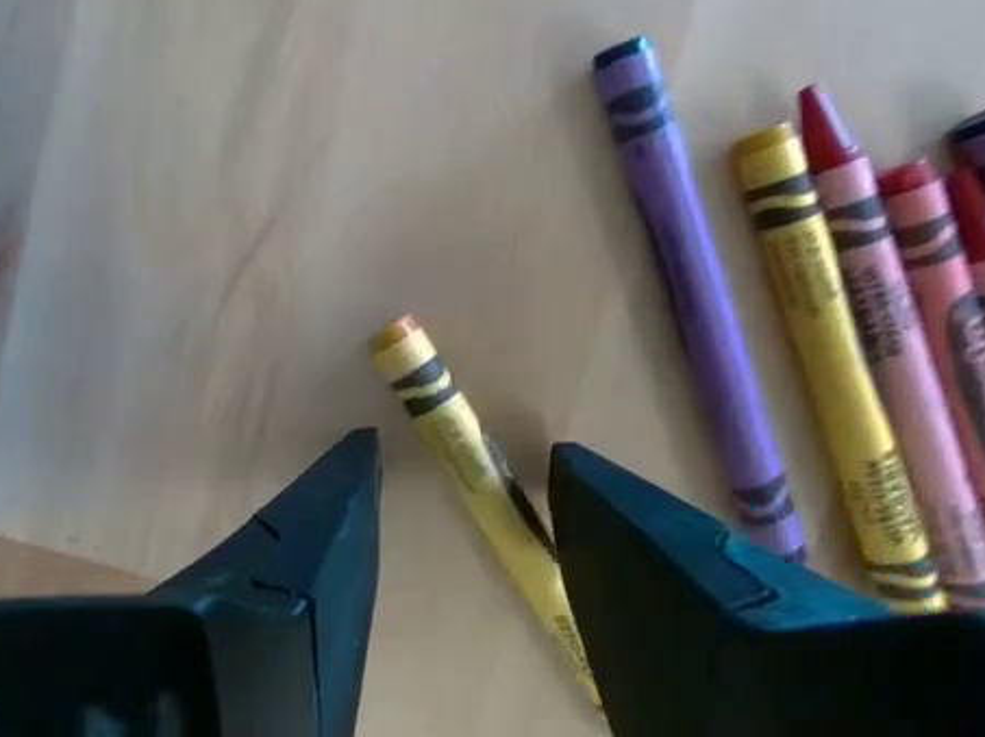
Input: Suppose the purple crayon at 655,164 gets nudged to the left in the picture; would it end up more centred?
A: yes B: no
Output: A: yes
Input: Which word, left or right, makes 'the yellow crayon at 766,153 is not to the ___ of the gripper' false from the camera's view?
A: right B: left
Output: A: right
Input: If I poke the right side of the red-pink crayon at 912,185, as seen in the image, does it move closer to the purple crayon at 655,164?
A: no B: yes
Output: B: yes
